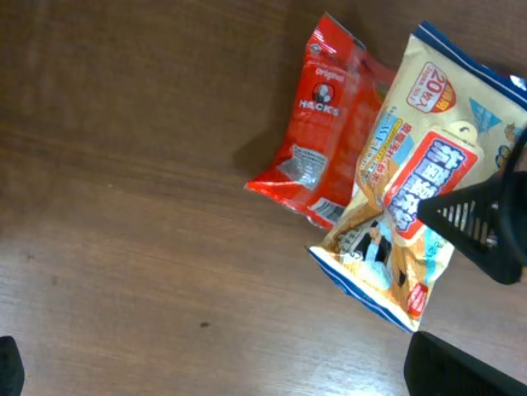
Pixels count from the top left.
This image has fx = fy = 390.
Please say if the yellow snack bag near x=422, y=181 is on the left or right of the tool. right
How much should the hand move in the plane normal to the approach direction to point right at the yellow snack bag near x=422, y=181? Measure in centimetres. right: 16.6; down: 4.0
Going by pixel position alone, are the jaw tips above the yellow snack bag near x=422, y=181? no
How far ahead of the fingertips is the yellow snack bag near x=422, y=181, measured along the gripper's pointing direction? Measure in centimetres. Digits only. 22.6
